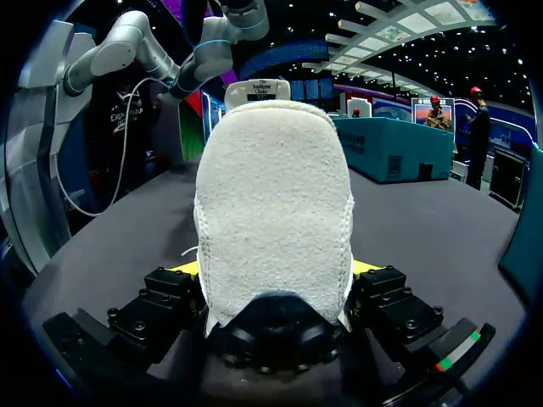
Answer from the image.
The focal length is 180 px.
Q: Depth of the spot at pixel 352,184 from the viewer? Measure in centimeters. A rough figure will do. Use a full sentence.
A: Seen from the camera, the spot at pixel 352,184 lies at a depth of 35 cm.
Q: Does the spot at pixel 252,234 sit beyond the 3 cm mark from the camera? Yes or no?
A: yes
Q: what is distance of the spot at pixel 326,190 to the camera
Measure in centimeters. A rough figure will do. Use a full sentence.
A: Looking through the camera, the spot at pixel 326,190 is about 6 cm away.
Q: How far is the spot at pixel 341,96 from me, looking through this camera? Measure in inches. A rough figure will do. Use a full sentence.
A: The distance between the lens and the spot at pixel 341,96 is 239 in.
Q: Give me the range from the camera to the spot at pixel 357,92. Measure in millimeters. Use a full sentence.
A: The spot at pixel 357,92 lies at roughly 5997 mm from the camera.
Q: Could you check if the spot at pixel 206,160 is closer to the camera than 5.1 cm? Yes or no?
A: no
